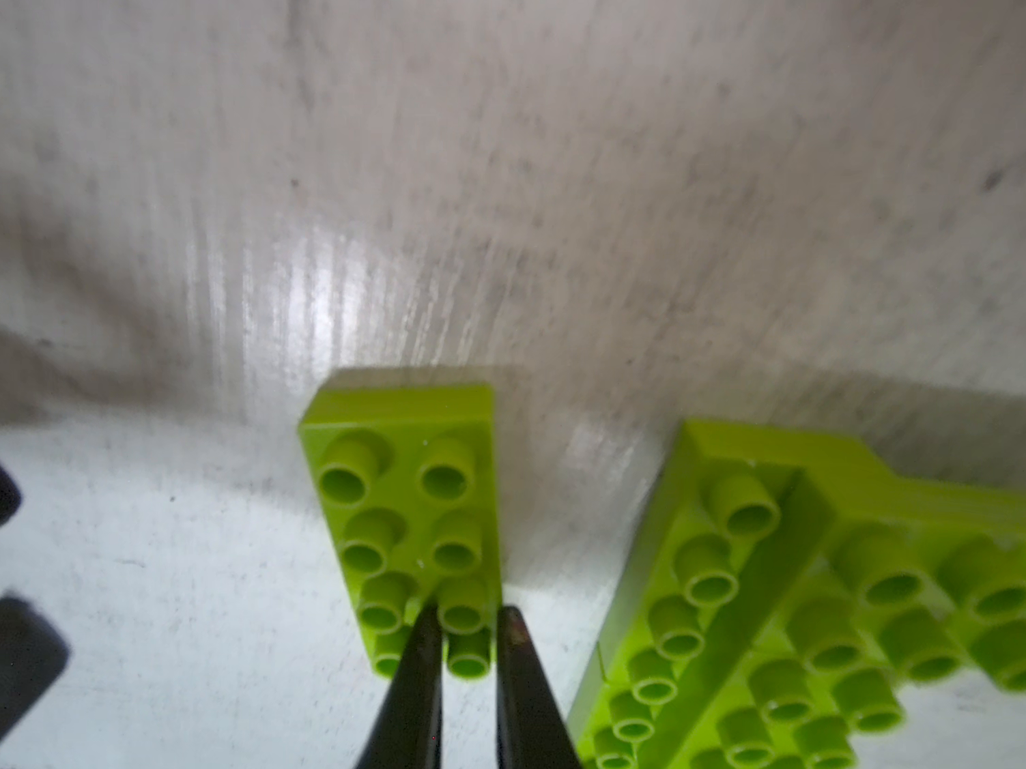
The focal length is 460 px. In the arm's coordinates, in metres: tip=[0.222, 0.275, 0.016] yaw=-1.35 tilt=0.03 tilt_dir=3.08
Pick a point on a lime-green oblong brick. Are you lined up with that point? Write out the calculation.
Lime-green oblong brick: pixel (405, 486)
Where the gripper would land: (472, 638)
Offset right in the picture ≈ -0.012 m
Offset up in the picture ≈ 0.035 m
Picture right, in the arm's axes = (cos(yaw), sin(yaw)) = (cos(-1.35), sin(-1.35)) = (0.219, -0.976)
Picture up, in the arm's axes = (-sin(yaw), cos(yaw)) = (0.976, 0.219)
Move = offset right × picture right + offset up × picture up = -0.012 × (0.219, -0.976) + 0.035 × (0.976, 0.219) = (0.032, 0.019) m
Target = tip + move = (0.222, 0.275) + (0.032, 0.019) = (0.254, 0.294) m
Length of the move = √(0.032² + 0.019²) = 0.037 m
Lined up (within 0.02 m)? 0.037 ≥ 0.02, so no
